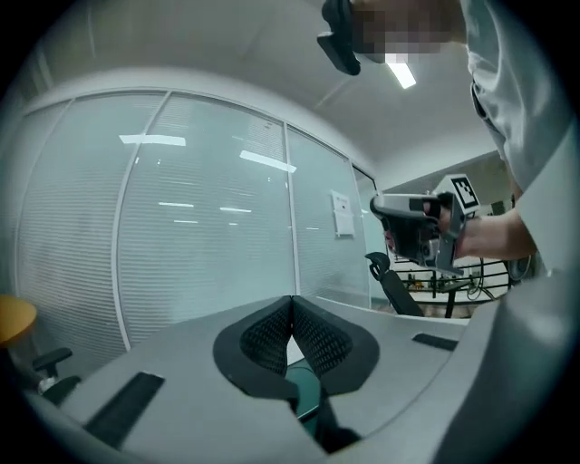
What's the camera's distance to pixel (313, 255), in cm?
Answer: 120.0 cm.
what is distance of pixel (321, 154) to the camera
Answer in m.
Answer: 1.612 m.
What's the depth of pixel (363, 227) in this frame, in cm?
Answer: 188.5 cm.
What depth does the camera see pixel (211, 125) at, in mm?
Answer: 860 mm.
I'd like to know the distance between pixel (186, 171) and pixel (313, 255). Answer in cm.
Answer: 116.7 cm.
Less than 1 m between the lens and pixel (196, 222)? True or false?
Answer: True.
